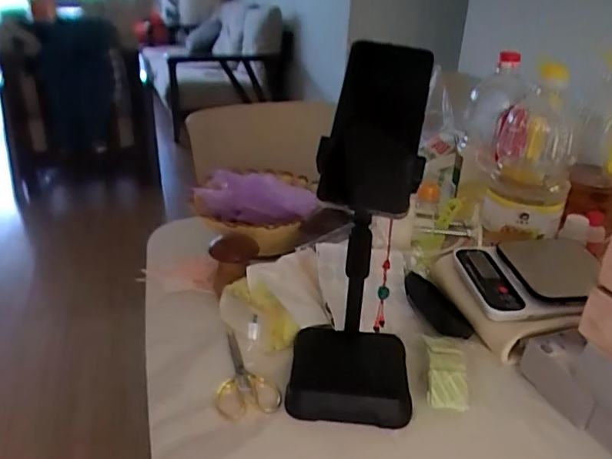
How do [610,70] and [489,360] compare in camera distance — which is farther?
[610,70]

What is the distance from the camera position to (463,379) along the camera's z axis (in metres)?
0.516

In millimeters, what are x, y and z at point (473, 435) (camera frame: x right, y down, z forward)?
(153, 189, 479)

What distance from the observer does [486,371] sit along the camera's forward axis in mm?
534

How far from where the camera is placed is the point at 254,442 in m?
0.487

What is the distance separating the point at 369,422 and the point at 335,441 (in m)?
0.037

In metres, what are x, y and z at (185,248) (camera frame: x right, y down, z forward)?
(-0.178, 0.028, 0.771)

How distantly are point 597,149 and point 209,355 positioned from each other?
61.2cm

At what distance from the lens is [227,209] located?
0.815m

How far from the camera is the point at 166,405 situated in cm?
52.3

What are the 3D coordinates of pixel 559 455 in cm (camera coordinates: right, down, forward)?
(22.7, 20.2, 46.7)

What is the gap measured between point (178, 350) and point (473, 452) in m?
0.335

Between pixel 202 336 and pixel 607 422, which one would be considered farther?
pixel 202 336

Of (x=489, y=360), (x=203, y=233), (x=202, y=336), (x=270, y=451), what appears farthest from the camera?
(x=203, y=233)

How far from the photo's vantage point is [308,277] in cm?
63.5

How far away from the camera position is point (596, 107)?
0.706m

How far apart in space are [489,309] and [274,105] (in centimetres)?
86.7

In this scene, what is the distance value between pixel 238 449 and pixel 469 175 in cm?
55.5

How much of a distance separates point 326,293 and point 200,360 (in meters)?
0.163

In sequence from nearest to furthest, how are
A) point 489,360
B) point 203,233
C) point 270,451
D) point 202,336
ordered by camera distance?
point 270,451
point 489,360
point 202,336
point 203,233

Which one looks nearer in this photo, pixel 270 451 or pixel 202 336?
pixel 270 451

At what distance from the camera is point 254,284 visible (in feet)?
1.960

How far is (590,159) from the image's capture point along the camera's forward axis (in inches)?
30.04
